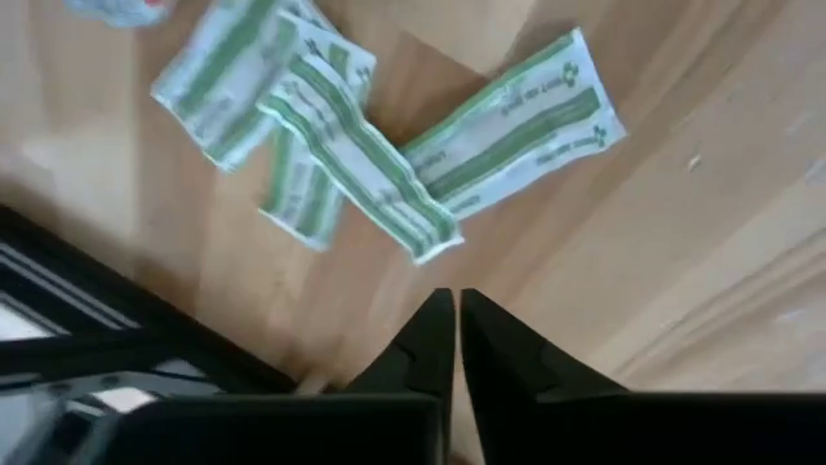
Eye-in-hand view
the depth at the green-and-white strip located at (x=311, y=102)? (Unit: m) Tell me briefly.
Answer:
The green-and-white strip located at (x=311, y=102) appears at a camera distance of 0.147 meters.
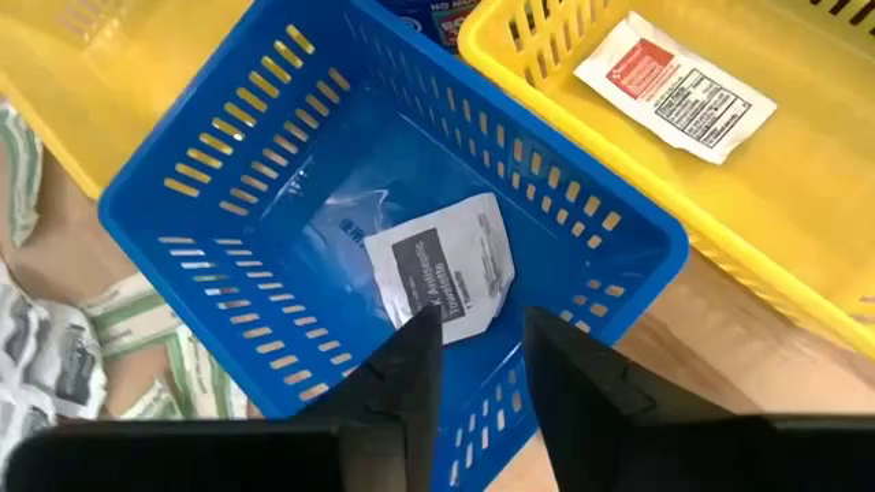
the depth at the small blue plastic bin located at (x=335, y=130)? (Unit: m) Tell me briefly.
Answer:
The small blue plastic bin located at (x=335, y=130) appears at a camera distance of 0.193 meters.
